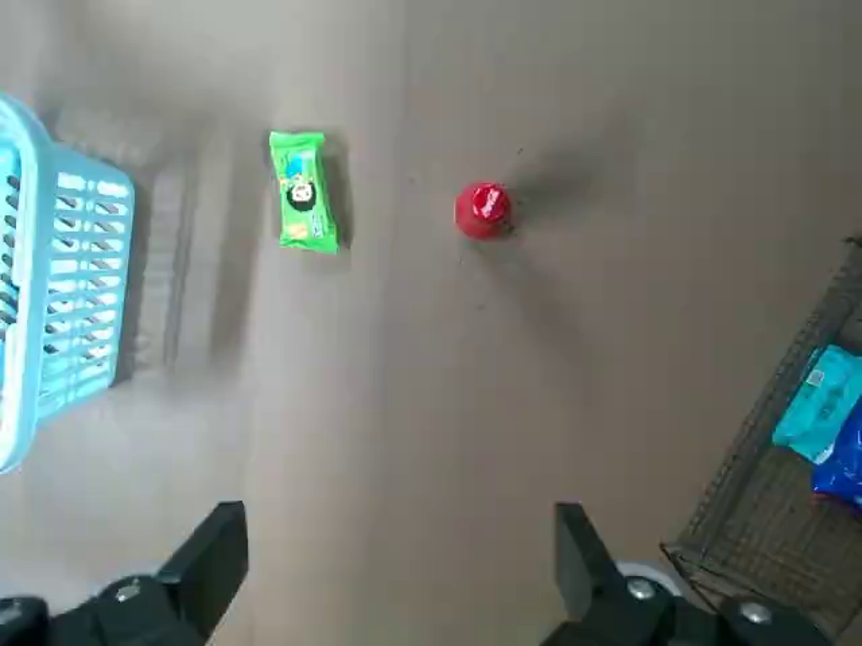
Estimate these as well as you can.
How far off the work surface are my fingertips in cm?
42.3
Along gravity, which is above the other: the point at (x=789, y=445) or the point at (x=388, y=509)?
point at (x=789, y=445)
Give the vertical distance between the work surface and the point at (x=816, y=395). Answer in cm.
3.7
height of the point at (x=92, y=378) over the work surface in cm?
5.1
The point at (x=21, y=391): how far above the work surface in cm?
17.9
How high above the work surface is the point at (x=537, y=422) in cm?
0.0
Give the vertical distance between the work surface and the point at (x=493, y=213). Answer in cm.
13.9
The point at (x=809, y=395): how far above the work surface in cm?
3.5
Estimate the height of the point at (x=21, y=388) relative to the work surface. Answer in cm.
17.9
